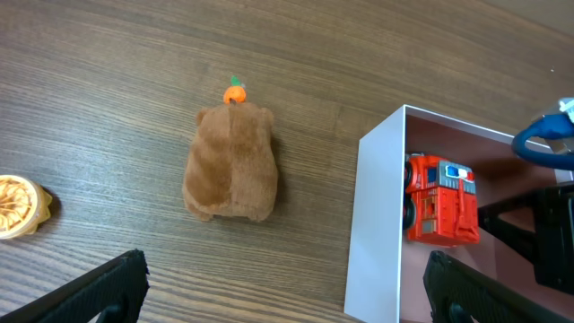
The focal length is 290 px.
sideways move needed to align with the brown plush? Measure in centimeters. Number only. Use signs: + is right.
-4.3
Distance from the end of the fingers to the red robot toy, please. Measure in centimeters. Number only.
21.2
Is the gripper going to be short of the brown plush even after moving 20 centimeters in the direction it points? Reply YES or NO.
NO
